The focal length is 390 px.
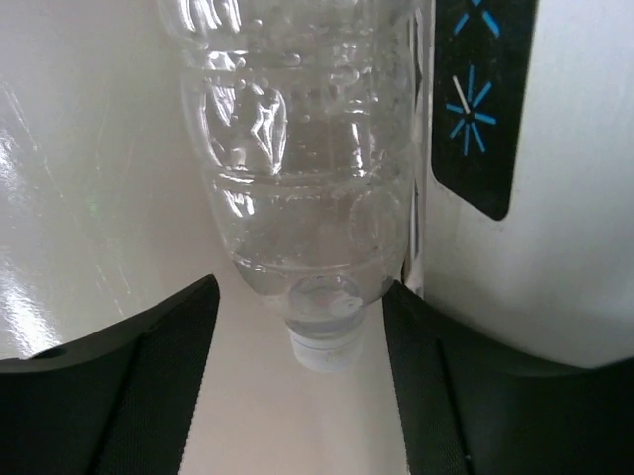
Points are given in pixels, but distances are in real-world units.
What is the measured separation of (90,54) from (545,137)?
5.09 inches

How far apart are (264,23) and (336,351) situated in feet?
0.33

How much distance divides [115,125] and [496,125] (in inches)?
4.62

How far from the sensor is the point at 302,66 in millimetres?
93

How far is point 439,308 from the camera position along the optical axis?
0.12 meters

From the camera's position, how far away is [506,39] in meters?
0.07

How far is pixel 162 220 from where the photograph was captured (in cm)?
14.6

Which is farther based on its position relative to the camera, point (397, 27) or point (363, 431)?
point (363, 431)

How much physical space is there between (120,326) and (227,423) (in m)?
0.12

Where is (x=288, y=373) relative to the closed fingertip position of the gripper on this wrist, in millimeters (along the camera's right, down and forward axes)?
(-8, 47, 39)

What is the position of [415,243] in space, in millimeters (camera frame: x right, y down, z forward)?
(34, 0, 133)

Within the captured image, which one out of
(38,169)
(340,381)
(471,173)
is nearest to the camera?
(471,173)

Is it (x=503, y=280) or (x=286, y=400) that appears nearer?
(x=503, y=280)

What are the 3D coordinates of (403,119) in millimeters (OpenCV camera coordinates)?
(24, -34, 107)

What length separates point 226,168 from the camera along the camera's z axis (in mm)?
110

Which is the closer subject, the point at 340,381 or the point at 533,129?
the point at 533,129

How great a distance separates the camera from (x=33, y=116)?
4.90 inches

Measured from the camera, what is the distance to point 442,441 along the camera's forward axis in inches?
3.16

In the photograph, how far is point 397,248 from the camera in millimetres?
127

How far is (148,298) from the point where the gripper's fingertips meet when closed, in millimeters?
64

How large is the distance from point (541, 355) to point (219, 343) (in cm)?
13.4

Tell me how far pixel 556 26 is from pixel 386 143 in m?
0.05

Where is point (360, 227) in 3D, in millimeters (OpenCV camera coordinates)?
(12, -5, 113)

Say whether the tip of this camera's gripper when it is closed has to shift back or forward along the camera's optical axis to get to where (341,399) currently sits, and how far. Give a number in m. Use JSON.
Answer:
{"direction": "forward", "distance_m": 0.050}

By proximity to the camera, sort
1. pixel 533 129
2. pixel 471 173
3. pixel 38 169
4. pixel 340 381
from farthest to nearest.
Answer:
pixel 340 381, pixel 38 169, pixel 471 173, pixel 533 129

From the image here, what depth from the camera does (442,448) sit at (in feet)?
0.26

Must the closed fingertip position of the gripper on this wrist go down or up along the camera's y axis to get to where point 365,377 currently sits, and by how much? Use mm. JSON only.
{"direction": "down", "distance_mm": 50}
